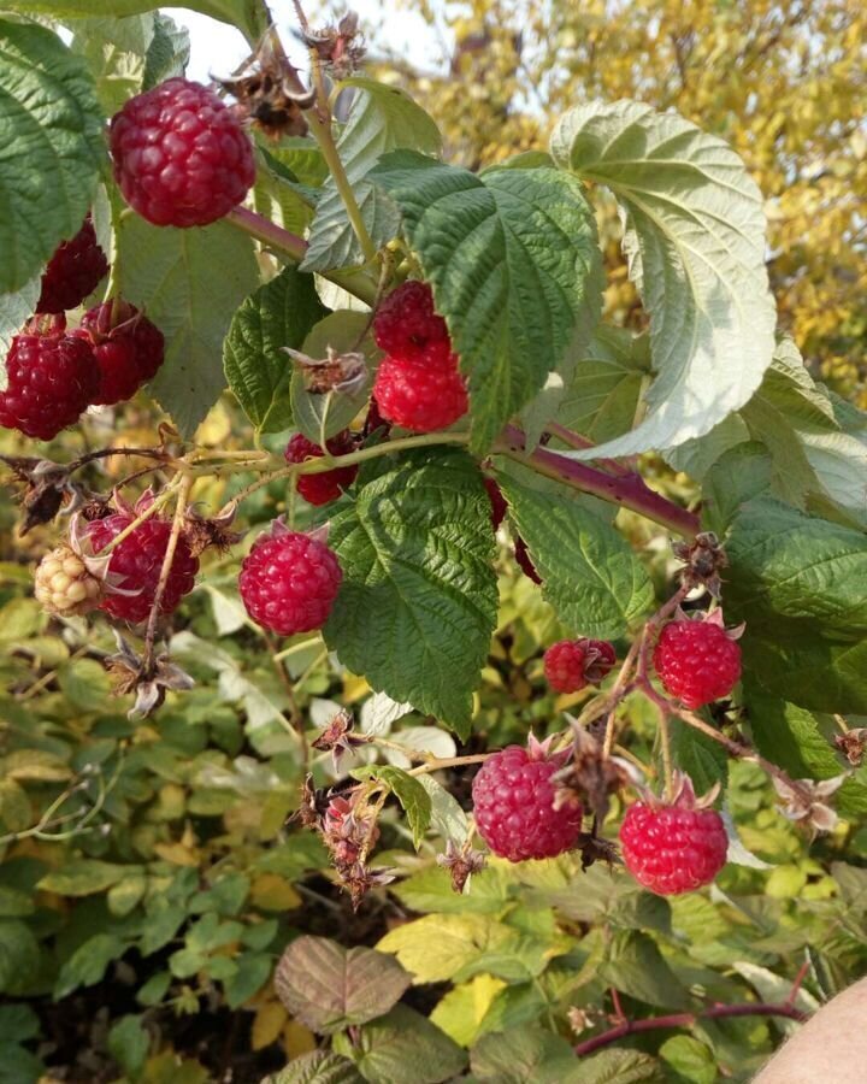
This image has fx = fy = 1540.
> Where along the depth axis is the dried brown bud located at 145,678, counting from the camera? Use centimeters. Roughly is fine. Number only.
23
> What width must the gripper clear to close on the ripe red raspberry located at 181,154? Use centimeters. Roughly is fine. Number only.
2
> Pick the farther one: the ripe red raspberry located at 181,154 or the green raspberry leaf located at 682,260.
green raspberry leaf
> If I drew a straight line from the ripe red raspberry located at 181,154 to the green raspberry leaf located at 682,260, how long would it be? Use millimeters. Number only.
84
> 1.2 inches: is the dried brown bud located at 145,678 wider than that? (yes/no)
No
